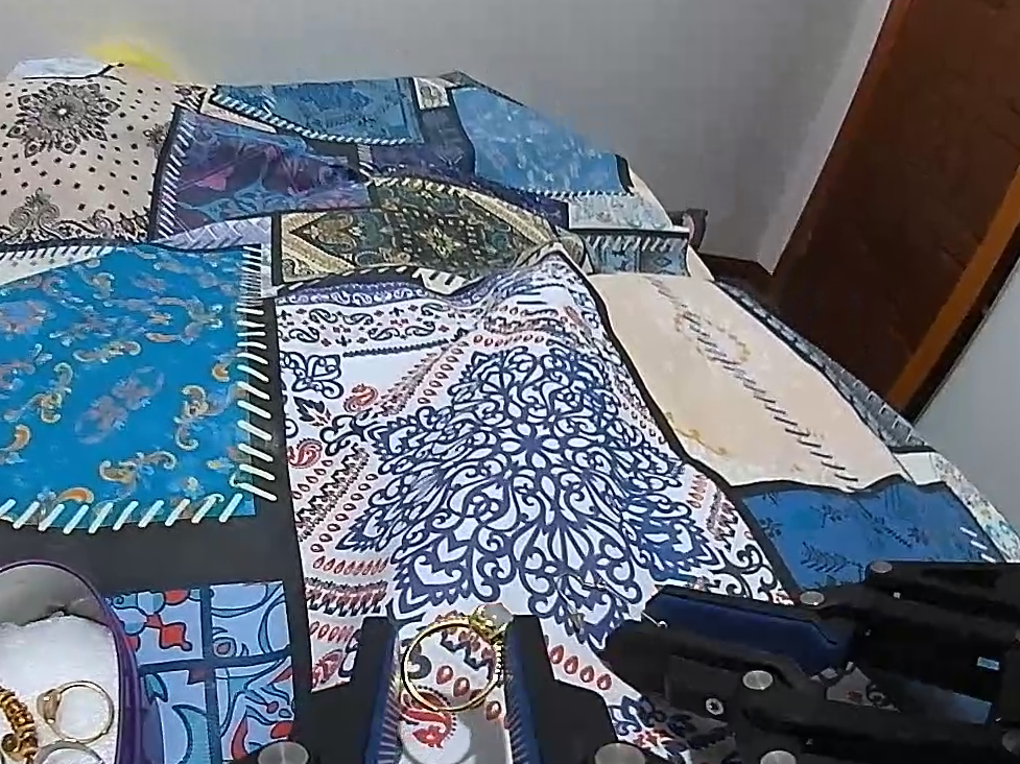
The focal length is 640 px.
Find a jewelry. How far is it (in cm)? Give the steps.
Position in the image: (484, 621)
Edge pixels: (446, 616), (474, 707)
Apparent size = sqrt((474 - 446)^2 + (707 - 616)^2) = 95 px
True size ≈ 2.5 cm
Distance = focal length * true size / apparent size = 640 * 2.5 / 95 = 16.8 cm
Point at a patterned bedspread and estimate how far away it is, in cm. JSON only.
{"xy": [282, 361], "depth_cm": 27.4}
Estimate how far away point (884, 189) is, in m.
1.475
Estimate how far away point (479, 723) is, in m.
0.148
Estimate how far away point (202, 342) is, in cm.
27.5
